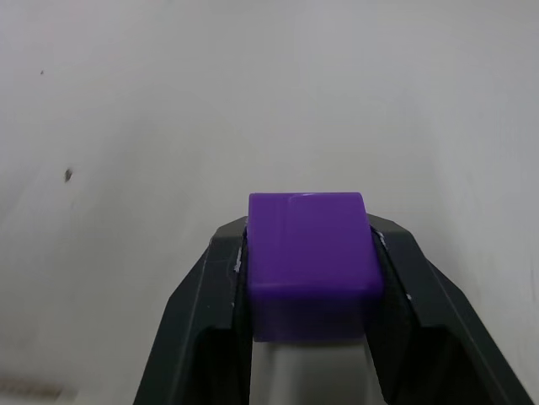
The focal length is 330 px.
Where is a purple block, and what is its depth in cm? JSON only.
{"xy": [315, 284], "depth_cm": 6.7}
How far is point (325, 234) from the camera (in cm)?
7.5
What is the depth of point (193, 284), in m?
0.064
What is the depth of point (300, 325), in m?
0.075
